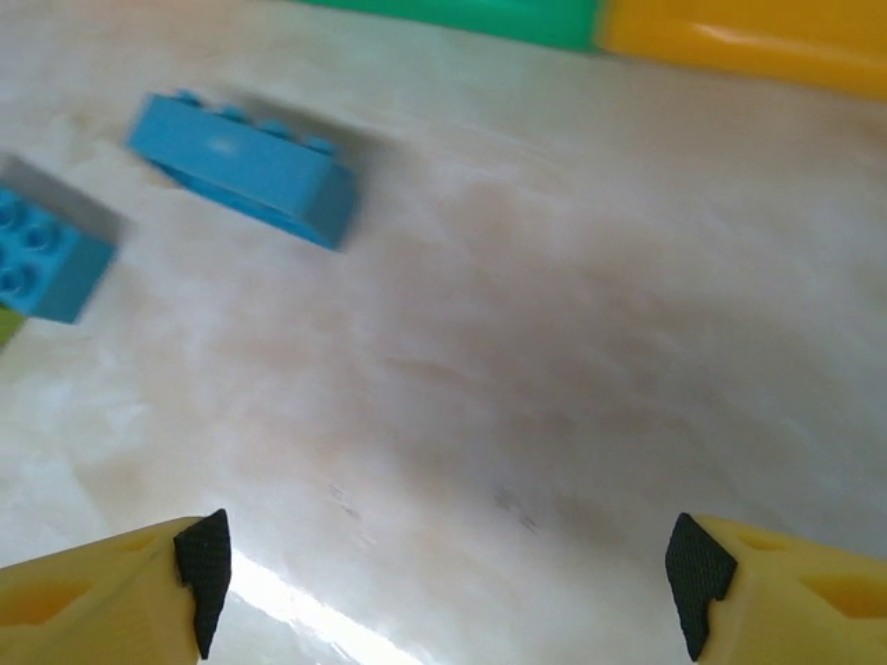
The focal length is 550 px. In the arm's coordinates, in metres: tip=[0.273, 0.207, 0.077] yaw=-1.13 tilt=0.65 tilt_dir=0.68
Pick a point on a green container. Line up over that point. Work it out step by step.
Green container: pixel (561, 24)
Spot straight below the gripper: (486, 499)
Error right in the picture ≈ 0.026 m
Error up in the picture ≈ 0.125 m
Picture right, in the arm's axes = (cos(yaw), sin(yaw)) = (cos(-1.13), sin(-1.13)) = (0.427, -0.904)
Picture up, in the arm's axes = (-sin(yaw), cos(yaw)) = (0.904, 0.427)
Move = error right · picture right + error up · picture up = 0.026 · (0.427, -0.904) + 0.125 · (0.904, 0.427) = (0.124, 0.030) m
Goal = tip + move = (0.273, 0.207) + (0.124, 0.030) = (0.397, 0.237) m
Length of the move = √(0.124² + 0.030²) = 0.128 m
Lined up before moving (within 0.02 m)? 0.128 ≥ 0.02, so no
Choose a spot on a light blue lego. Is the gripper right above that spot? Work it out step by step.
Light blue lego: pixel (53, 263)
Spot straight below the gripper: (486, 499)
Error right in the picture ≈ -0.137 m
Error up in the picture ≈ 0.072 m
Picture right, in the arm's axes = (cos(yaw), sin(yaw)) = (cos(-1.13), sin(-1.13)) = (0.427, -0.904)
Picture up, in the arm's axes = (-sin(yaw), cos(yaw)) = (0.904, 0.427)
Move = error right · picture right + error up · picture up = -0.137 · (0.427, -0.904) + 0.072 · (0.904, 0.427) = (0.007, 0.155) m
Goal = tip + move = (0.273, 0.207) + (0.007, 0.155) = (0.280, 0.362) m
Length of the move = √(0.007² + 0.155²) = 0.155 m
Lined up (within 0.02 m)? 0.155 ≥ 0.02, so no
